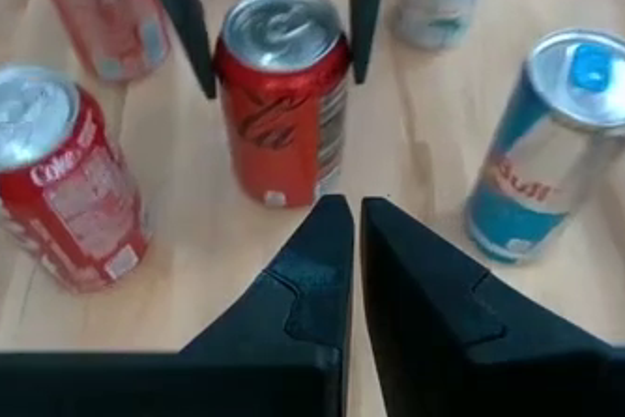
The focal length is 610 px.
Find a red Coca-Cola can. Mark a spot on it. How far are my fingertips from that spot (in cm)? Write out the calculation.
Where the fingertips would meet: pixel (368, 230), depth: about 10.9 cm
Red Coca-Cola can: pixel (40, 163), depth: about 24.0 cm
Forward = object depth - fingertip depth = 24.0 - 10.9 = 13.1 cm
Right of the fingertips: about -11.8 cm
Down from the fingertips: about -0.4 cm
Straight-line distance = sqrt(forward^2 + right^2 + down^2) = sqrt(13.1^2 + (-11.8)^2 + (-0.4)^2) = 17.6 cm
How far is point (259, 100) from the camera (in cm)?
27.4
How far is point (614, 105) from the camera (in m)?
0.236
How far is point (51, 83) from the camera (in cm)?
26.1
